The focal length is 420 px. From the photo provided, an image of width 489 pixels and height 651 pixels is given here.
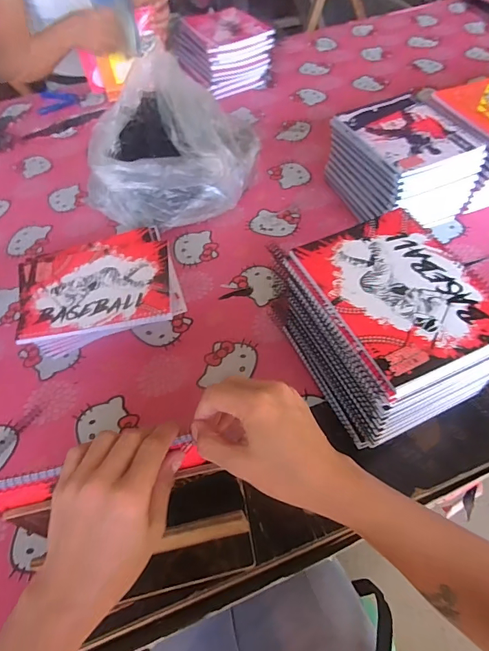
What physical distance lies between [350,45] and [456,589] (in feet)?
4.36

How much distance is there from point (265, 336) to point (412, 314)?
0.24 metres

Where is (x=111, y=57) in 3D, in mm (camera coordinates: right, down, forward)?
(-316, -642, 1047)

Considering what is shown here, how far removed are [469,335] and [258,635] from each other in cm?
46.7

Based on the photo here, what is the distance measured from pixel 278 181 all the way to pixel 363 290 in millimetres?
471

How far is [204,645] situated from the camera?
0.56m

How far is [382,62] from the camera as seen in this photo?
3.617ft

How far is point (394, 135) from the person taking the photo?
67.2cm

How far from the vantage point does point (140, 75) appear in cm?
75.3

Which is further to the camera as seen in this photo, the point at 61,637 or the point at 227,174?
the point at 227,174

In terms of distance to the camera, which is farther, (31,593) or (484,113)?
(484,113)

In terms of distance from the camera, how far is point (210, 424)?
0.33 m

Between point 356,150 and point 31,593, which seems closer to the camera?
point 31,593

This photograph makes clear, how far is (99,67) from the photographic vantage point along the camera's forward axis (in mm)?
1055

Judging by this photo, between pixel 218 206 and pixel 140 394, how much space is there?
1.203 ft

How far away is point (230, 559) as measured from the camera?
41.8 cm

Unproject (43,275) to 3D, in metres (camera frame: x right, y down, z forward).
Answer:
(-0.286, -0.070, 0.614)

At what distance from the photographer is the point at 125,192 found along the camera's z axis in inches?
27.63

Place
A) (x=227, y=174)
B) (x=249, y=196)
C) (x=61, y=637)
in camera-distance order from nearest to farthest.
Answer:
(x=61, y=637)
(x=227, y=174)
(x=249, y=196)

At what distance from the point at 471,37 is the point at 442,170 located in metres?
0.85

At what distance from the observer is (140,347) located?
605 millimetres

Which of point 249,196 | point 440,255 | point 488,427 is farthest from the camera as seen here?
point 249,196

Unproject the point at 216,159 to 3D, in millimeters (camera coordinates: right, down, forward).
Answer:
(-41, -254, 654)
